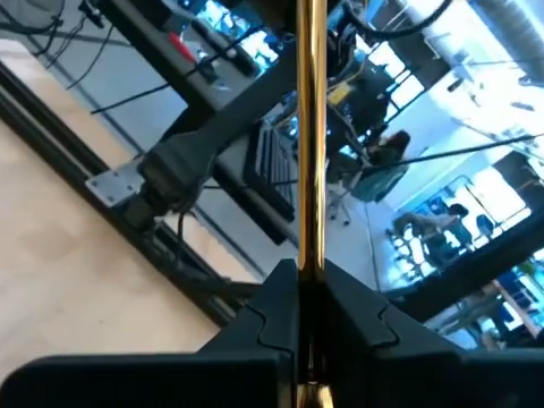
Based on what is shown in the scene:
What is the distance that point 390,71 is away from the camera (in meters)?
4.117

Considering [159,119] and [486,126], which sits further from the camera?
[486,126]

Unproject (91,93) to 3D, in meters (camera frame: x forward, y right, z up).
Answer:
(2.464, -1.228, 0.749)

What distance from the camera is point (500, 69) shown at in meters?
3.843

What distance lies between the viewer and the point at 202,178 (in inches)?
19.86

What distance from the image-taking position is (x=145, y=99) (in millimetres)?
3023

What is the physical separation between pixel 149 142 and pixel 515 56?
3484mm

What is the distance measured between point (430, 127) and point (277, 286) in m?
4.748

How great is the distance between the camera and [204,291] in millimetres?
555

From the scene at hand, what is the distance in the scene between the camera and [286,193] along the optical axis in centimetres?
89.8

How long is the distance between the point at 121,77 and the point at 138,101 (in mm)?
254

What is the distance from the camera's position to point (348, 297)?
0.078 metres

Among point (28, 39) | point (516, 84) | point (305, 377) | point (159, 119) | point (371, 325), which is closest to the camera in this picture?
point (371, 325)

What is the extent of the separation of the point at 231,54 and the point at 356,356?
1.229m

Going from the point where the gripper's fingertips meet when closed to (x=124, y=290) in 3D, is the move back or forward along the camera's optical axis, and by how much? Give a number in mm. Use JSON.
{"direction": "forward", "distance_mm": 369}

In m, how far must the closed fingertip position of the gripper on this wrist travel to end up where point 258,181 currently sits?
0.735

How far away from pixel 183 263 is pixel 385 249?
398.4 cm

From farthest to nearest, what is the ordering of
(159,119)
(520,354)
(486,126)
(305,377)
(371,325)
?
1. (486,126)
2. (159,119)
3. (305,377)
4. (371,325)
5. (520,354)

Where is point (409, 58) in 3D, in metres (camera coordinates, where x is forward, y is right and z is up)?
(4.138, 1.541, 1.632)

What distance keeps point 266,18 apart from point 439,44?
4435 millimetres

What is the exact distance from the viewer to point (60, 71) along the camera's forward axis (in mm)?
2368

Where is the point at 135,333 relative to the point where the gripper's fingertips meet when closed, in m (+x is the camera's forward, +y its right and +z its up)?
(0.339, -0.178, -0.140)

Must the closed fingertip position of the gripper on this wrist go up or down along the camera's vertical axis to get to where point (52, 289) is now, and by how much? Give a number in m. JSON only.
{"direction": "down", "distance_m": 0.076}

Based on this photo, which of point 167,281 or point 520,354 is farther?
point 167,281

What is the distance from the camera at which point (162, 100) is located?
3256 mm

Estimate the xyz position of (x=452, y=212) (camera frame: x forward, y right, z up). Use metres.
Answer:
(4.343, 2.129, -0.102)
